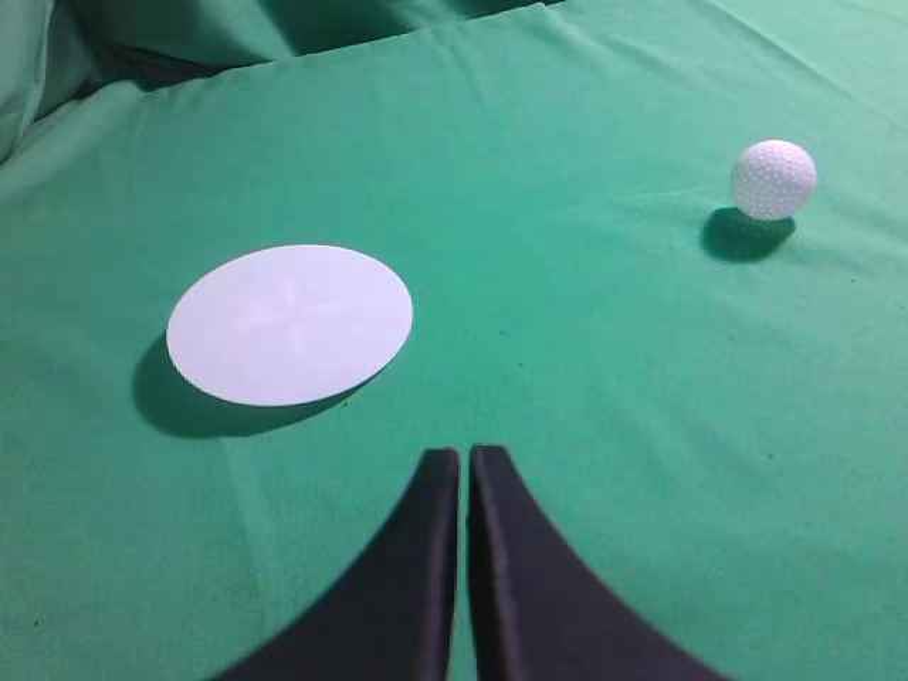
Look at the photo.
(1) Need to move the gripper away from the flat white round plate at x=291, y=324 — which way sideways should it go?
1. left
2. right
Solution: 2
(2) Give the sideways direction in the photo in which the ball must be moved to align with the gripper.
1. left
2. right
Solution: 1
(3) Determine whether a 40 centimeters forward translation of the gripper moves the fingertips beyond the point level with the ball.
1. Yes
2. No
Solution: 1
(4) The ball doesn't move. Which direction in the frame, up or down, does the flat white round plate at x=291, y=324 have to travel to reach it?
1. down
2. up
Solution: 2
